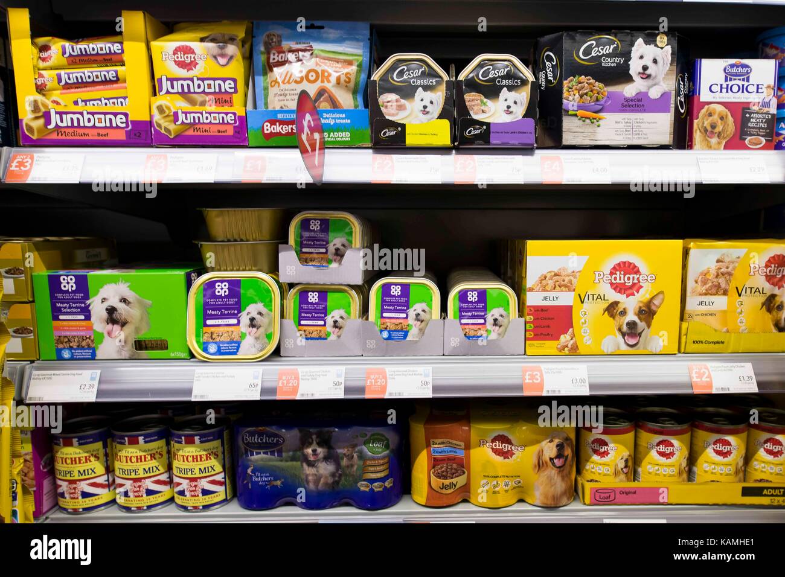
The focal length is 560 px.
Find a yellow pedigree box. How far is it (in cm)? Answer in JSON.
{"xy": [601, 297], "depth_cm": 72.5}
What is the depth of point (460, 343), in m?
0.732
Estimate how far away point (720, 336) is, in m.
0.729
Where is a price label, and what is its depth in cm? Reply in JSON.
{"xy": [44, 167], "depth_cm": 68.1}
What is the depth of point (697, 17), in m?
0.826
